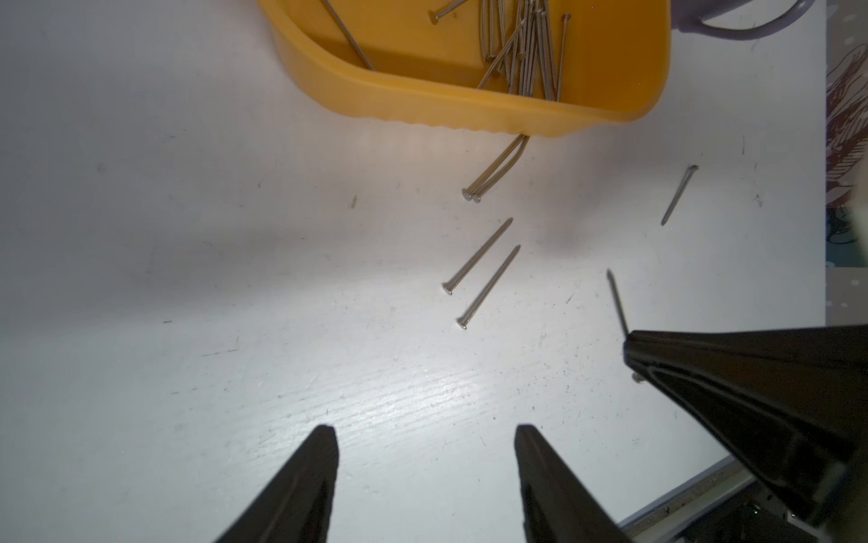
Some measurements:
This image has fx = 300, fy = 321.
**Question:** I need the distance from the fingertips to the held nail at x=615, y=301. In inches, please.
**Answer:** 10 inches.

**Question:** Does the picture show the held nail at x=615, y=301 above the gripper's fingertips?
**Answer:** Yes.

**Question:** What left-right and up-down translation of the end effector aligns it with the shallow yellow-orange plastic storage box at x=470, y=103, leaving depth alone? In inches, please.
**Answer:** Right by 1 inch, up by 3 inches.

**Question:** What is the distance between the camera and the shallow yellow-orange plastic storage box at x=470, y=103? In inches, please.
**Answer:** 6 inches.

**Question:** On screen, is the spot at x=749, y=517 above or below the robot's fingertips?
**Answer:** The spot at x=749, y=517 appears below the robot's fingertips in the shot.

